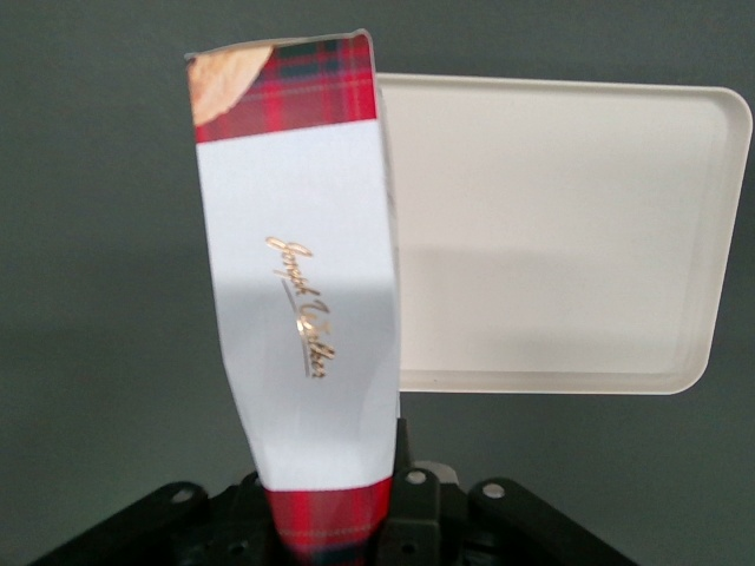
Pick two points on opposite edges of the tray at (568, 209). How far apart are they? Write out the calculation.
Real size ≈ 27.4 cm
Edges: (558, 392), (565, 83)
Size in pixels = sqrt((565 - 558)^2 + (392 - 83)^2) = 309 px
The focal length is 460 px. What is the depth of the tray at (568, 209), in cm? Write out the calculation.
Depth = focal length * real size / size in pixels = 460 * 27.4 / 309 = 40.8 cm
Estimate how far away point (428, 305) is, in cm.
41.3
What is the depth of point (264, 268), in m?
0.09
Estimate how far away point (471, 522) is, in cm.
10.5
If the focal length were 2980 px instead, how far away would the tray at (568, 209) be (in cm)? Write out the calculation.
Depth = focal length * real size / size in pixels = 2980 * 27.4 / 309 = 264.2 cm
